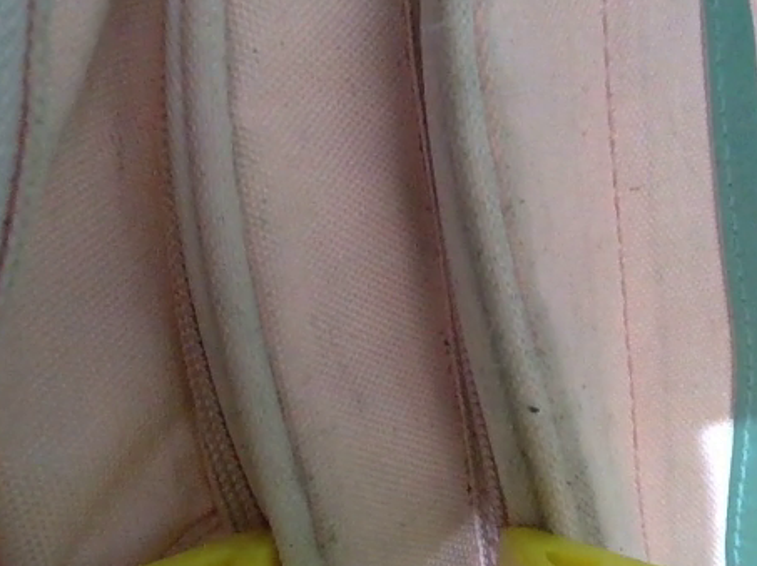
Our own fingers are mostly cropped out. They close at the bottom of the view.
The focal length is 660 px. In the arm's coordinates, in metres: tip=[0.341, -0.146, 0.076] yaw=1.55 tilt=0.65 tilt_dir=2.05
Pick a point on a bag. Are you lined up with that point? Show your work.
Bag: pixel (381, 241)
Going straight down, the gripper lands at: (391, 560)
Offset right in the picture ≈ 0.001 m
Offset up in the picture ≈ 0.046 m
Picture right, in the arm's axes = (cos(yaw), sin(yaw)) = (cos(1.55), sin(1.55)) = (0.021, 1.000)
Picture up, in the arm's axes = (-sin(yaw), cos(yaw)) = (-1.000, 0.021)
Move = offset right × picture right + offset up × picture up = 0.001 × (0.021, 1.000) + 0.046 × (-1.000, 0.021) = (-0.046, 0.002) m
Target = tip + move = (0.341, -0.146) + (-0.046, 0.002) = (0.295, -0.144) m
Distance to move = √((-0.046)² + 0.002²) = 0.046 m
Lined up (within 0.02 m)? 0.046 ≥ 0.02, so no
